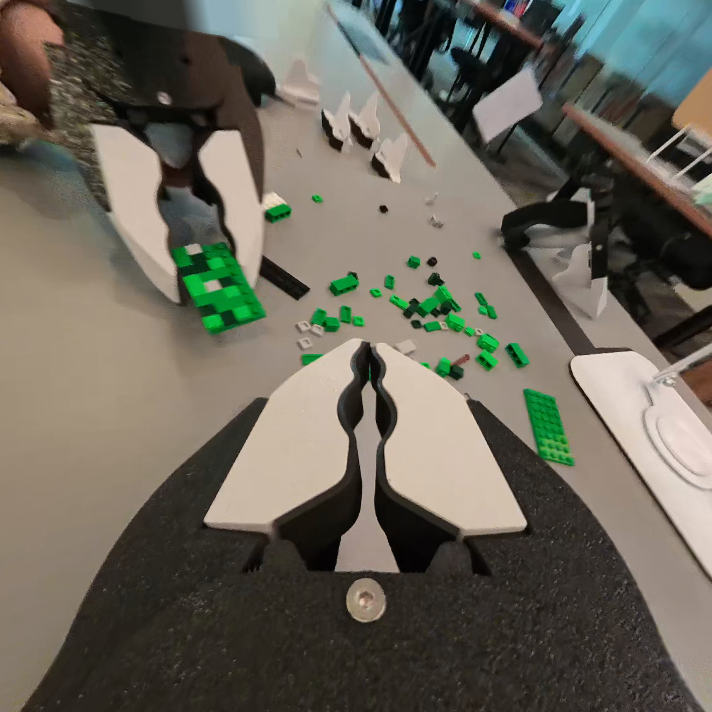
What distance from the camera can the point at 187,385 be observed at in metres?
0.193

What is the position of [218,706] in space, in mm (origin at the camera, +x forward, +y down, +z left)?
(39, 42, 16)

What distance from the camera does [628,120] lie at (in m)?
3.486

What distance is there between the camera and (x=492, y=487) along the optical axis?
0.068 metres

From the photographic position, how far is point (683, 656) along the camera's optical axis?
0.194 m

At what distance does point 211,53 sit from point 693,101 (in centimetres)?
199.9

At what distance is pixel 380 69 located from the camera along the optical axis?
2.866 ft

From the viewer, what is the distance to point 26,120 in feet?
0.734

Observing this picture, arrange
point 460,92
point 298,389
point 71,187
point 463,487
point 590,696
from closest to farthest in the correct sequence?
point 590,696 < point 463,487 < point 298,389 < point 71,187 < point 460,92

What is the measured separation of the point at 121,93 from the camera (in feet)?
0.584

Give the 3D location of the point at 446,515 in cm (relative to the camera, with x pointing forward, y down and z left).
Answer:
(6.3, 3.2, -1.8)

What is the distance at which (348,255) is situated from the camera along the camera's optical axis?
0.316 meters

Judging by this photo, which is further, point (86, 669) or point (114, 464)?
point (114, 464)

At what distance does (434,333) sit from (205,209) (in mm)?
218

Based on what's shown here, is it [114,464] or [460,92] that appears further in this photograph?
[460,92]

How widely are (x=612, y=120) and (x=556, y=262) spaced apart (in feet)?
15.368

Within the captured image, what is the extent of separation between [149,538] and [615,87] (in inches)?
210.55

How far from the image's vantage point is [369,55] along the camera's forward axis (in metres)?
0.915

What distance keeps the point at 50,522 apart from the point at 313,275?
0.217m

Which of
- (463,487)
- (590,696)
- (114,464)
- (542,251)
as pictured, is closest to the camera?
(590,696)

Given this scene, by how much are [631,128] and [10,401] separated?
5.086m

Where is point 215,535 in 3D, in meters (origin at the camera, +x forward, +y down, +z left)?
(0.061, 0.034, 0.026)

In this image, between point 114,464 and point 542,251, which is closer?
point 114,464
